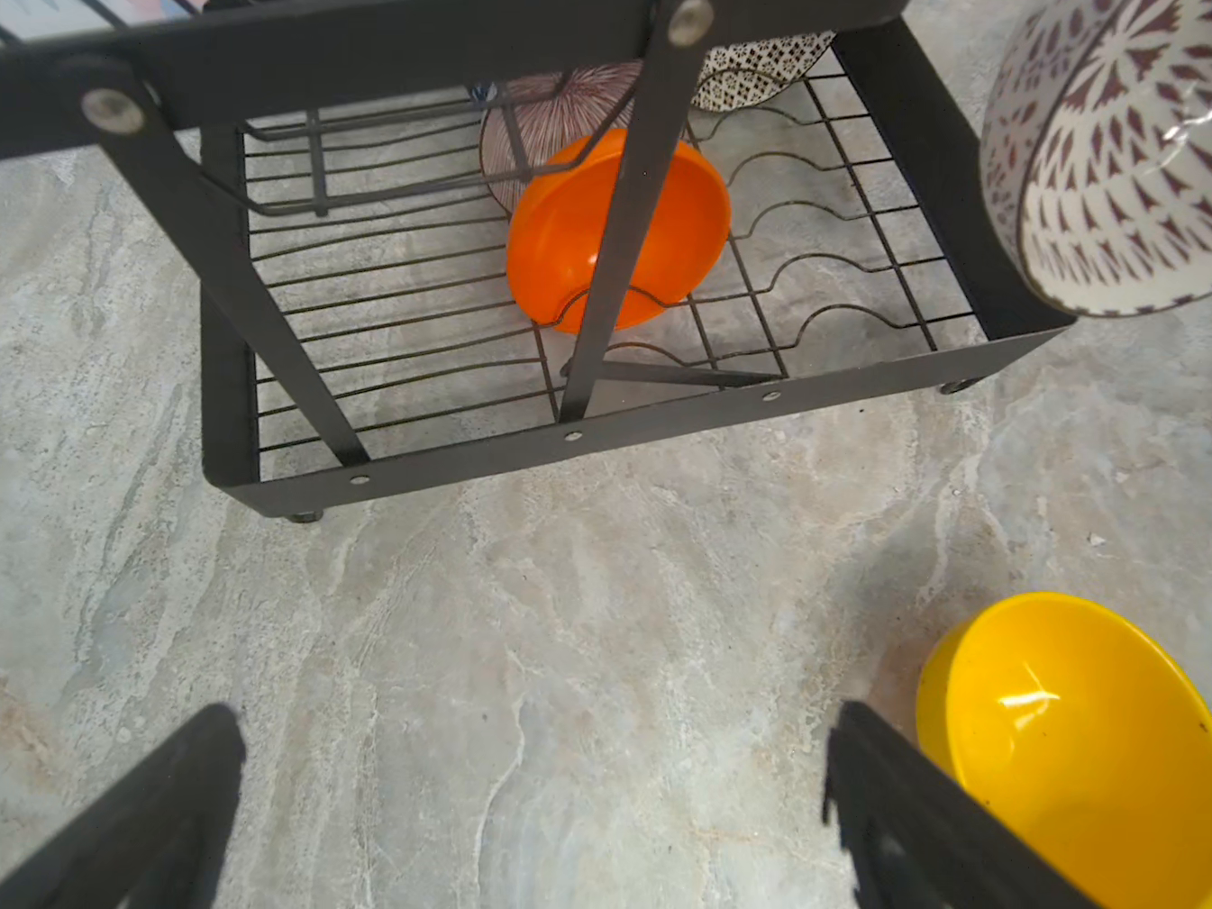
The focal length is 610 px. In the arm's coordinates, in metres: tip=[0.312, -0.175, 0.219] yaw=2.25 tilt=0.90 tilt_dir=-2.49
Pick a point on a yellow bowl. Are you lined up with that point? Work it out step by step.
Yellow bowl: pixel (1079, 750)
Spot straight below the gripper: (516, 706)
Offset right in the image: about 0.250 m
Offset up in the image: about -0.020 m
Image right, in the arm's axes = (cos(yaw), sin(yaw)) = (cos(2.25), sin(2.25)) = (-0.628, 0.778)
Image up, in the arm's axes = (-sin(yaw), cos(yaw)) = (-0.778, -0.628)
Move = offset right * image right + offset up * image up = 0.250 * (-0.628, 0.778) + (-0.020) * (-0.778, -0.628) = (-0.141, 0.207) m
Target = tip + move = (0.312, -0.175) + (-0.141, 0.207) = (0.171, 0.032) m
Distance to move = sqrt((-0.141)^2 + 0.207^2) = 0.250 m
Lined up (within 0.02 m)? 0.250 >= 0.02, so no
